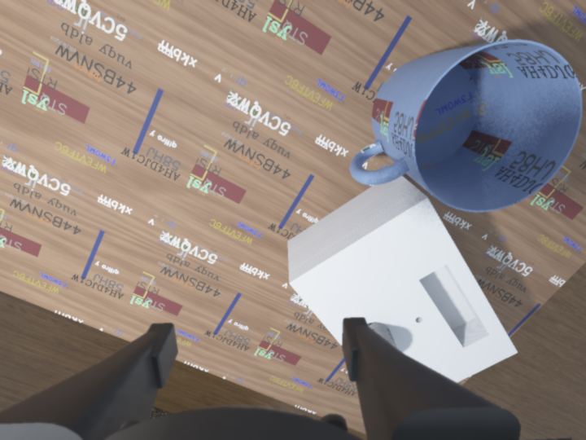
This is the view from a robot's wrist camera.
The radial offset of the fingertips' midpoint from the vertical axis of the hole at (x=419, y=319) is 6.6 inches.
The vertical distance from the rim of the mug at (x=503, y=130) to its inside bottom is 4.2 inches.
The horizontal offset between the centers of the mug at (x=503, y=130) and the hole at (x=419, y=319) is 6.4 inches.
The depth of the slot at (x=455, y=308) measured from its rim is 1.0 inches.
